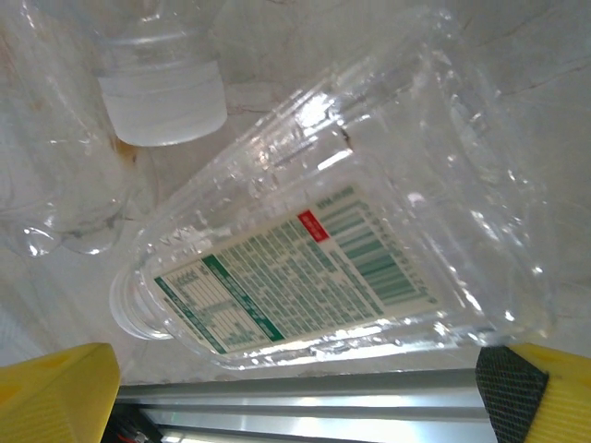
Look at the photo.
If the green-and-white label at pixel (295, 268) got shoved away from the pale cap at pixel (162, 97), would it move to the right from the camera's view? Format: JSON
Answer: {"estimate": "yes"}
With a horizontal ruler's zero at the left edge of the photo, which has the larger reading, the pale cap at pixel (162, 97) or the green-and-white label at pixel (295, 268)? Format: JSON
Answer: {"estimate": "the green-and-white label"}
